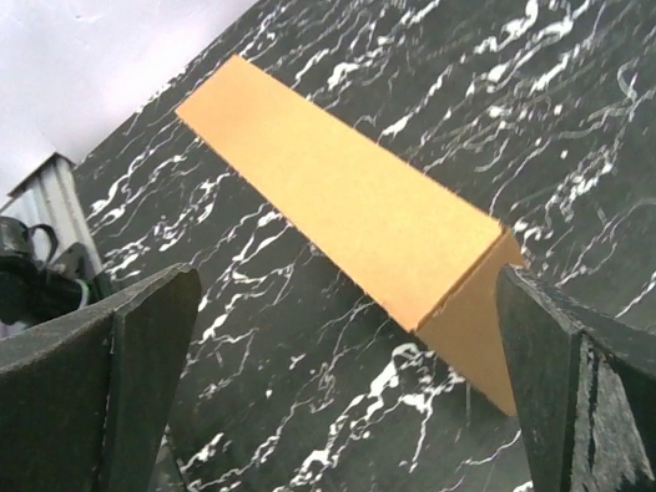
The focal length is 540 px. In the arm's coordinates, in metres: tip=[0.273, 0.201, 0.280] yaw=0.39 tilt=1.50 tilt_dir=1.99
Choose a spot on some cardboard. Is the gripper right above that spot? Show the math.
Cardboard: pixel (420, 249)
Going straight down, the gripper lands at: (530, 454)
Gap right in the image ≈ -0.003 m
Gap up in the image ≈ 0.054 m
Image right, in the arm's axes = (cos(yaw), sin(yaw)) = (cos(0.39), sin(0.39)) = (0.925, 0.380)
Image up, in the arm's axes = (-sin(yaw), cos(yaw)) = (-0.380, 0.925)
Move = gap right × image right + gap up × image up = -0.003 × (0.925, 0.380) + 0.054 × (-0.380, 0.925) = (-0.023, 0.049) m
New position = tip + move = (0.273, 0.201) + (-0.023, 0.049) = (0.250, 0.250) m
Distance to move = √((-0.023)² + 0.049²) = 0.054 m
Lined up (within 0.02 m)? 0.054 ≥ 0.02, so no
